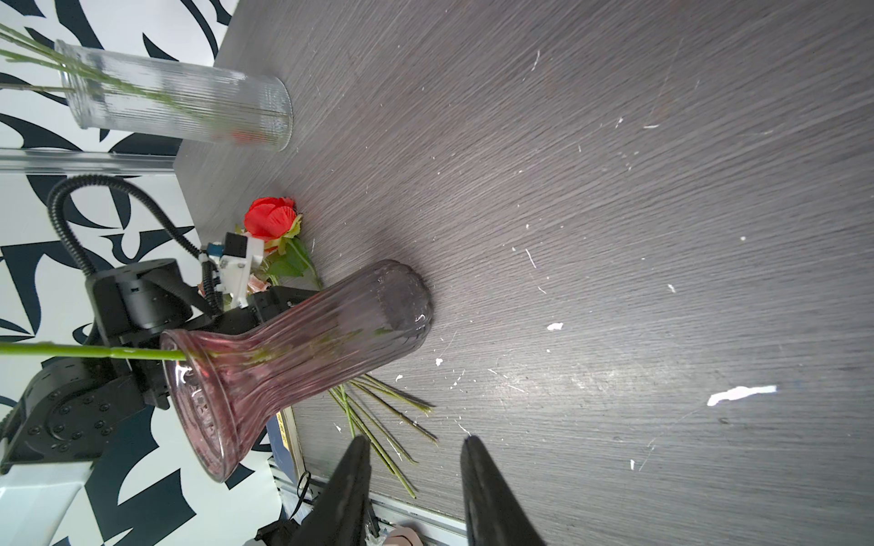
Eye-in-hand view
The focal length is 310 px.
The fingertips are 20 cm off the tabletop.
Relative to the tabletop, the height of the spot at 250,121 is 5 cm.
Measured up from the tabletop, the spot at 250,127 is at 5 cm.
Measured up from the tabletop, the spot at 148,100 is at 15 cm.
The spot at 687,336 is 0 cm above the tabletop.
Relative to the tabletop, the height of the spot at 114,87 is 17 cm.
